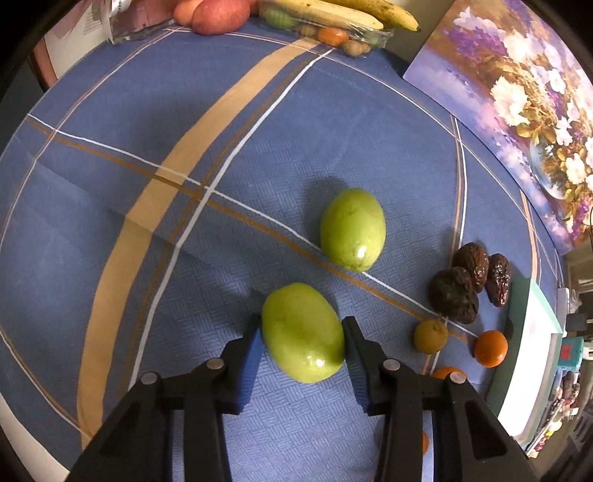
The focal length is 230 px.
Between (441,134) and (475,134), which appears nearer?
(441,134)

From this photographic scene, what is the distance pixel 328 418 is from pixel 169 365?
0.338ft

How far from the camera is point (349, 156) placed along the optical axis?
0.159m

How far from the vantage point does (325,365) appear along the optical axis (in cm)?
9.4

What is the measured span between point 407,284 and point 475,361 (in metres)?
0.124

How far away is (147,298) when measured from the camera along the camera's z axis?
0.110 meters

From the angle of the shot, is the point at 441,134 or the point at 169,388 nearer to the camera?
the point at 169,388

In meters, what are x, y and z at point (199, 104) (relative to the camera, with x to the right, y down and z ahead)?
(-0.082, -0.128, 0.141)

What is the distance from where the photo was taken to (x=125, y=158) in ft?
0.393

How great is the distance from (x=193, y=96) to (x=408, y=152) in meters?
0.200

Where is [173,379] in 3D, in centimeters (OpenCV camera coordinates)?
(-4.7, 4.4, 6.7)

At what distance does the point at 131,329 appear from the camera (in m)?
0.104

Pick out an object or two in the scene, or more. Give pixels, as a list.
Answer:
- blue-clothed counter (112,156)

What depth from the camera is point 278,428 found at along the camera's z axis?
112 mm

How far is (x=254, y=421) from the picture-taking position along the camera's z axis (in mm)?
110

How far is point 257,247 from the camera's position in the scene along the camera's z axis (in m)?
0.131

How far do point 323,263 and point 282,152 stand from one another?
0.272ft

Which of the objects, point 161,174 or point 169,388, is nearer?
point 169,388
